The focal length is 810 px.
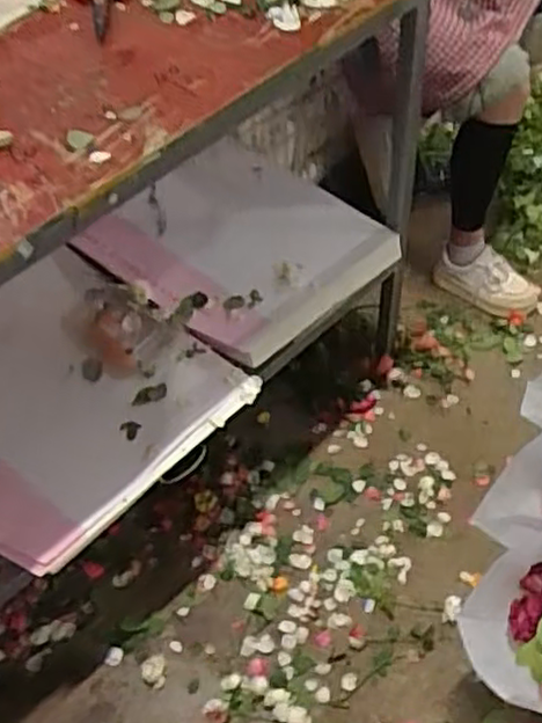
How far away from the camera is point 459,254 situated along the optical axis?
175.3 centimetres

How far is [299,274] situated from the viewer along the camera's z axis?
1362 millimetres

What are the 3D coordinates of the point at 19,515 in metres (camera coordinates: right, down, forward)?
(-0.364, 0.225, 1.183)

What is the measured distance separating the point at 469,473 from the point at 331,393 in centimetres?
33.2

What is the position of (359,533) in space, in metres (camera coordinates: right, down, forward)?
(0.166, 0.322, 1.482)

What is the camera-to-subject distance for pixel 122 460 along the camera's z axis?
4.007 ft

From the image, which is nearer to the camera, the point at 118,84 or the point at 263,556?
the point at 118,84

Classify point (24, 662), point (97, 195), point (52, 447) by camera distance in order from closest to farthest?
point (97, 195)
point (52, 447)
point (24, 662)

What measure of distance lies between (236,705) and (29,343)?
683 mm

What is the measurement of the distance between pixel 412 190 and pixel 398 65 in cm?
61.8

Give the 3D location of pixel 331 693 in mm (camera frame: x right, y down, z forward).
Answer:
(101, 561, 1303)

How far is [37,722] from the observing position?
4.280ft

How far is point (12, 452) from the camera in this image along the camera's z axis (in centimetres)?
124.9

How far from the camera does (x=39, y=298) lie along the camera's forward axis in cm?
143.1

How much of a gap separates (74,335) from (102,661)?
0.56 metres

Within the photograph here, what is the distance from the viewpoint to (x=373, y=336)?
1740 mm

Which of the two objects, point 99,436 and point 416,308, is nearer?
point 99,436

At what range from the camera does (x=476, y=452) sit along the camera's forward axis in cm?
157.6

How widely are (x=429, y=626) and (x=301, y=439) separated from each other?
1.533 feet

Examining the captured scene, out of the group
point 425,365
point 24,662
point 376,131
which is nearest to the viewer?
point 24,662

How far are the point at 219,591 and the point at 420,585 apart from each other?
367 mm

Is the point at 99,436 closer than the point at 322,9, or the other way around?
the point at 322,9

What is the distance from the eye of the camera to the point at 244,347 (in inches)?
51.80
